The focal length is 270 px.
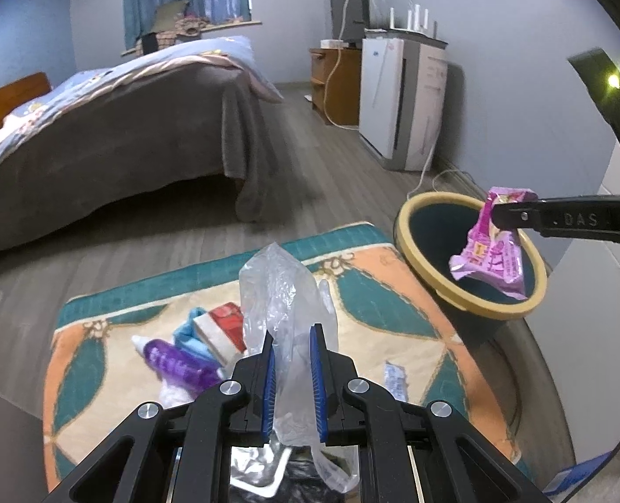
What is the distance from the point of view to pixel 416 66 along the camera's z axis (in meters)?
0.778

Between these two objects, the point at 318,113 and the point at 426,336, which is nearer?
the point at 426,336

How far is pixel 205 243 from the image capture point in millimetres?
738

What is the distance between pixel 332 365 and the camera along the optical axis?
0.086 metres

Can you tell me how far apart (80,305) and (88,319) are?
0.038m

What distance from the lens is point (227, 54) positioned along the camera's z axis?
0.578 meters

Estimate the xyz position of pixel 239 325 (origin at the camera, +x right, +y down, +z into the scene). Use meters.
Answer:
(-0.067, 0.070, 0.245)

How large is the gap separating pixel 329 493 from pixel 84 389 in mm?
290

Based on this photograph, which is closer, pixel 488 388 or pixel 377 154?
pixel 488 388

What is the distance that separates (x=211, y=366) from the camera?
0.697ft

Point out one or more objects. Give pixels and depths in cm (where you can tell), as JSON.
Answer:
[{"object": "purple packet", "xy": [176, 360], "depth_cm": 21.4}, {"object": "pink wrapper", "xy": [493, 260], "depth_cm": 16.7}, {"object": "crumpled clear plastic bag", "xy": [281, 286]}, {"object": "red-and-white carton", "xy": [225, 326], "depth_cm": 23.7}, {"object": "patterned rug", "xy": [383, 311], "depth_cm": 29.2}]

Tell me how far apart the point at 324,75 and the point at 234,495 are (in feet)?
5.751

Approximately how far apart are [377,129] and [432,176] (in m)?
0.314

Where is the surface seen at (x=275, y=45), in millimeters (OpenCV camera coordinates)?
(-348, -2327, 2374)

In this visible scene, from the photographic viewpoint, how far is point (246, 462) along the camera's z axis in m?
0.158

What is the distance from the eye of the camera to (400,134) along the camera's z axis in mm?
976

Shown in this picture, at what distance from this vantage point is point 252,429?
0.059 m

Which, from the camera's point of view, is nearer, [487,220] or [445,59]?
[487,220]
